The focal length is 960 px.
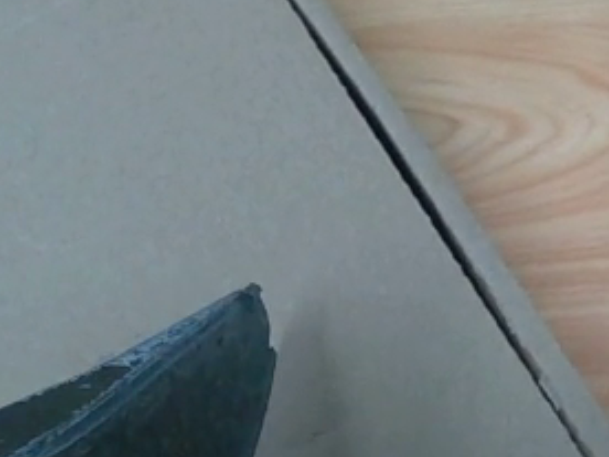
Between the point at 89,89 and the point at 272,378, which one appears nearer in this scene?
the point at 272,378

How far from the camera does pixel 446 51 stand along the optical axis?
0.866 ft

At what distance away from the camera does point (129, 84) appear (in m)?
0.209

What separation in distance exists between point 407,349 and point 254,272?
0.108ft

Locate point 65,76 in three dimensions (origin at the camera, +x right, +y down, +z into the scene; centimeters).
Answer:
(-4.8, -3.2, 21.7)

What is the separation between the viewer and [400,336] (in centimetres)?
16.1

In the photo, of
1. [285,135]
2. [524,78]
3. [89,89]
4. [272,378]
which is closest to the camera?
[272,378]

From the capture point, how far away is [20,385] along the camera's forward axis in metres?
0.183

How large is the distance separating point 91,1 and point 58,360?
0.276 feet

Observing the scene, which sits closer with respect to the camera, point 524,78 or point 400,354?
point 400,354

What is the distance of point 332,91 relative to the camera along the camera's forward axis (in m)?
0.191

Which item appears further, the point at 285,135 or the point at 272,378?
the point at 285,135

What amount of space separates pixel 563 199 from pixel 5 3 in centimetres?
13.5

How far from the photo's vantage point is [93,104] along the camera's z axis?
21.0 cm

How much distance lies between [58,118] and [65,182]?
0.053ft

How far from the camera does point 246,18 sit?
20.8cm

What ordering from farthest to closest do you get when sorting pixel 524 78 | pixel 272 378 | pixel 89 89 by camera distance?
pixel 524 78 > pixel 89 89 > pixel 272 378

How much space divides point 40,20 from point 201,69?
1.72 inches

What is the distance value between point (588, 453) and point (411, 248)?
0.048 m

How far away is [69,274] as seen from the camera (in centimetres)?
19.1

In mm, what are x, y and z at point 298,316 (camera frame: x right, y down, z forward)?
(0, 15, 170)

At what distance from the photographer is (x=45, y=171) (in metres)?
0.206

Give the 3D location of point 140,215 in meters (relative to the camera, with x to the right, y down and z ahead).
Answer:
(-0.029, -0.003, 0.192)
